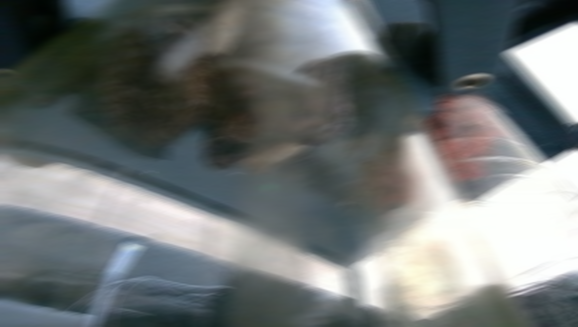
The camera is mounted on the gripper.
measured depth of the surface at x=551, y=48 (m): 0.152
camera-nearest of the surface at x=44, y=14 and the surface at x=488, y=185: surface at x=44, y=14
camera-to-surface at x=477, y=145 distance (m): 0.116
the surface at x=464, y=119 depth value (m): 0.124
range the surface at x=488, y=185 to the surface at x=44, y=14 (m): 0.138
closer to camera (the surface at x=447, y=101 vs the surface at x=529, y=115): surface at x=447, y=101
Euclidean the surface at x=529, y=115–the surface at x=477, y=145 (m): 0.083
